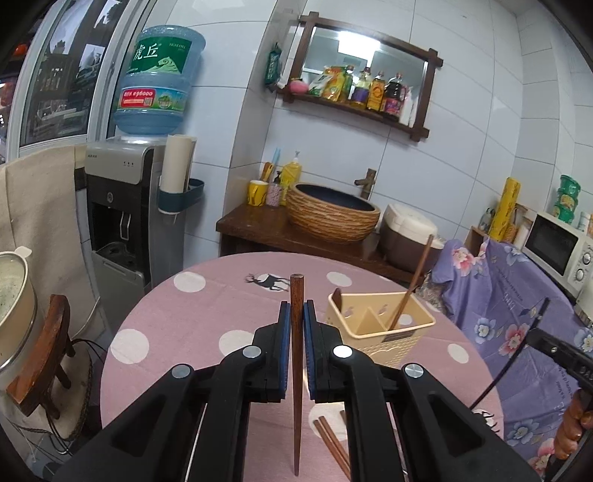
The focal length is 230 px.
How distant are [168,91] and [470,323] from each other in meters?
1.41

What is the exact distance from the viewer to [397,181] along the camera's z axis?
110.7cm

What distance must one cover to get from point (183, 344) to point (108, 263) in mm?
631

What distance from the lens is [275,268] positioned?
594mm

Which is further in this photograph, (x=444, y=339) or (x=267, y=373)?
(x=444, y=339)

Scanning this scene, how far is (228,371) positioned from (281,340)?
0.03m

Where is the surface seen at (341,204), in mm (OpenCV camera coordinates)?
(211, -171, 1052)

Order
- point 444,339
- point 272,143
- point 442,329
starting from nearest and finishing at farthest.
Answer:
point 444,339
point 442,329
point 272,143

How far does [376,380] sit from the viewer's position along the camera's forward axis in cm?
6.1

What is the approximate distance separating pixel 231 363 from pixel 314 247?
2.337 ft

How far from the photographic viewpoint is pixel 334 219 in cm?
77.3

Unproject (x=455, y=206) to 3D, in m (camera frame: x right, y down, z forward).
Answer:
(0.924, -0.208, 1.102)

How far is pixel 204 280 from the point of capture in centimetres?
47.4

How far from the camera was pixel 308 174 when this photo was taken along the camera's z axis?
3.775 ft

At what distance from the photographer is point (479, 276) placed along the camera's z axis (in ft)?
2.40

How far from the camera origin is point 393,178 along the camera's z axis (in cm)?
110.5

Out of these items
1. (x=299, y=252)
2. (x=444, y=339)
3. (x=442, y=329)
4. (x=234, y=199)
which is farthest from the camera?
(x=234, y=199)

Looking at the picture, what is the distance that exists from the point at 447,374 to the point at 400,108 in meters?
1.05

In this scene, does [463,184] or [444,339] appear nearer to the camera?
[444,339]

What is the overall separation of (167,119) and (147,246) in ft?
1.38

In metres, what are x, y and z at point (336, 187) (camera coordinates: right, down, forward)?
(0.206, -0.278, 1.161)

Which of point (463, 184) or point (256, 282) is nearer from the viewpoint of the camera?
point (256, 282)

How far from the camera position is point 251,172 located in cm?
104.6
